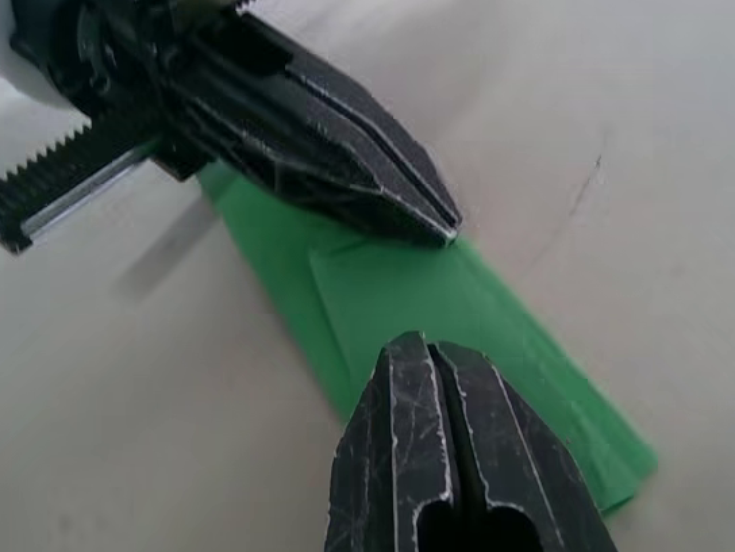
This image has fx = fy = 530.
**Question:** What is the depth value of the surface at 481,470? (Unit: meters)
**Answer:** ~0.061 meters.

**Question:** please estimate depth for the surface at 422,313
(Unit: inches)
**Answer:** ~4.6 inches.

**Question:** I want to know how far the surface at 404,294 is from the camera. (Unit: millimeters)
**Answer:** ~120 millimeters.

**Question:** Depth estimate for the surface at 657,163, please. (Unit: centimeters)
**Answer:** ~12.4 centimeters.

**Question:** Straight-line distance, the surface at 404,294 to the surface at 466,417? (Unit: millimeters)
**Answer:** ~55 millimeters.

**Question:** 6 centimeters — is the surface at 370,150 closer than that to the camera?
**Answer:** No.

